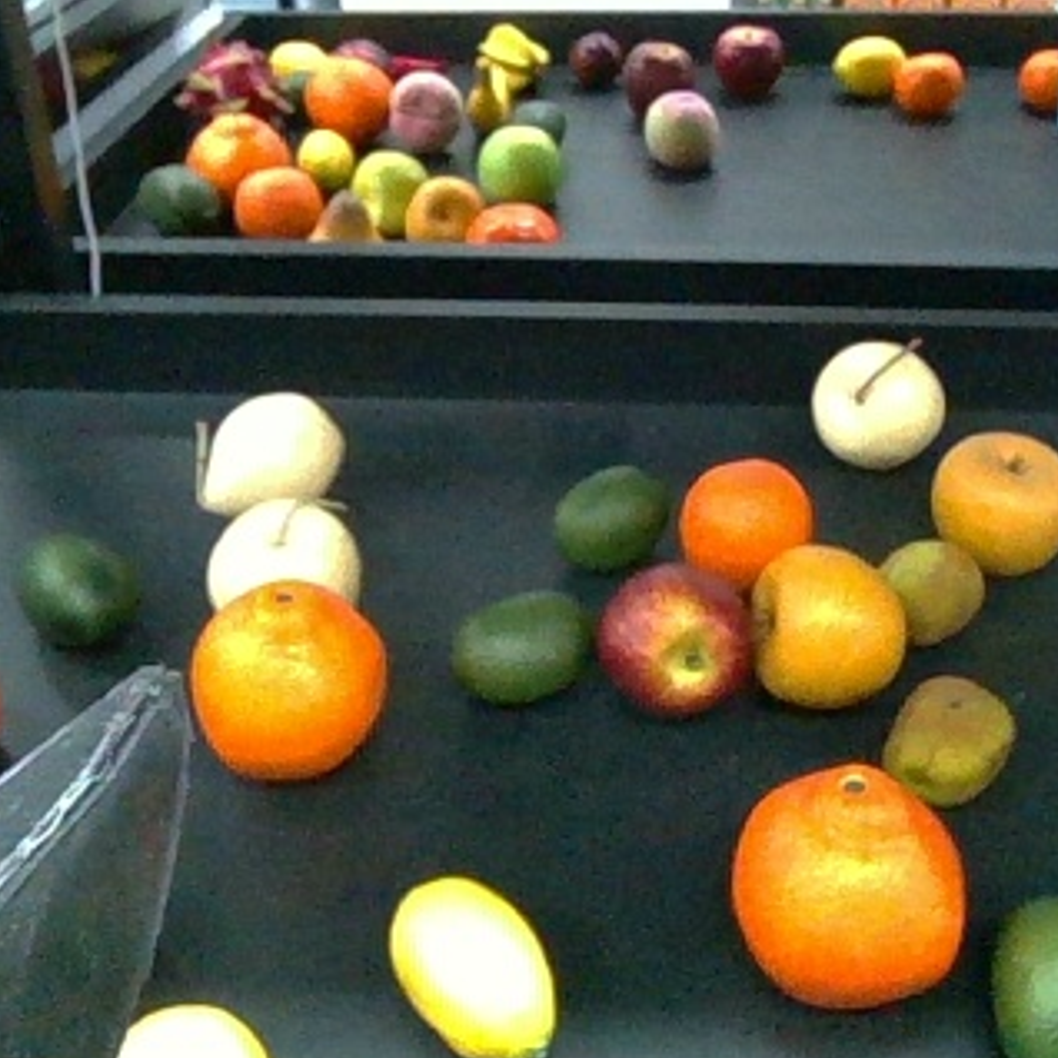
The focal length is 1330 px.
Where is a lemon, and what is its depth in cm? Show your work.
Pixel: (470, 966)
Opposite edges: (414, 1005), (536, 944)
Apparent span = √((536 - 414)² + (1005 - 944)²) = 136 px
Real span ≈ 5.5 cm
Depth = focal length × real span / apparent span = 1330 × 5.5 / 136 = 53.8 cm
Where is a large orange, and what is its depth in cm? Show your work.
Pixel: (850, 873)
Opposite edges: (848, 766), (848, 1006)
Apparent span = 1006 - 766 = 240 px
Real span ≈ 9.5 cm
Depth = focal length × real span / apparent span = 1330 × 9.5 / 240 = 52.6 cm
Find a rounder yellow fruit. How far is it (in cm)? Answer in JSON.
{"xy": [863, 68], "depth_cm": 157.7}
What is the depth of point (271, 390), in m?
1.018
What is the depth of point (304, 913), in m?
0.607
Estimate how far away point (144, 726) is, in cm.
9.2
